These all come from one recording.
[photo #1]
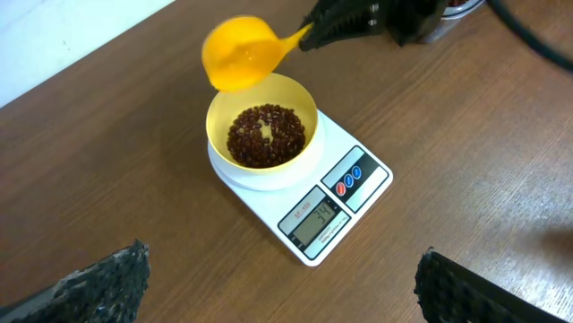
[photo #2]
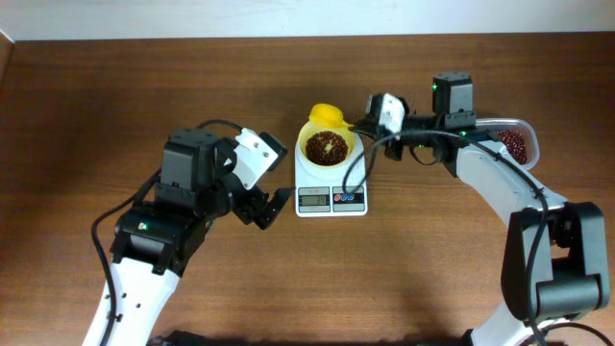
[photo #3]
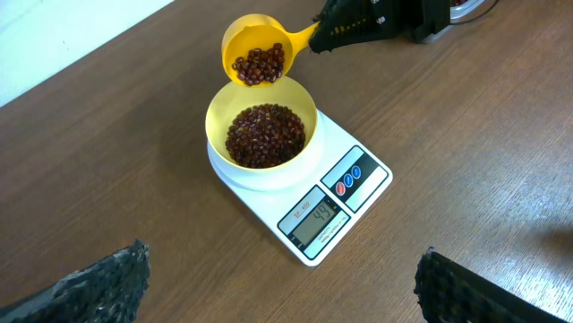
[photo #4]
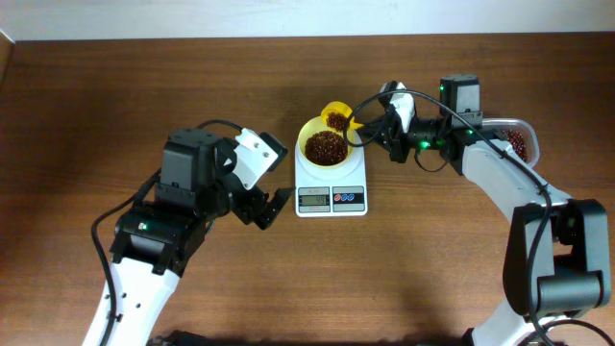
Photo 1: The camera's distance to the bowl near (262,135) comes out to 0.348m.
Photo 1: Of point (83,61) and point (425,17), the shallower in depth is point (425,17).
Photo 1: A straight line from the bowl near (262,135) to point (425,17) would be 0.201m long.
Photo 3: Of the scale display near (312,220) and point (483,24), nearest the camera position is the scale display near (312,220).
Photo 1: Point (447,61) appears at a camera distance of 0.442m.
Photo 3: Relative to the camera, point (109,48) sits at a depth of 0.473m.
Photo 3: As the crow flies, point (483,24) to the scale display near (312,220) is 0.437m.
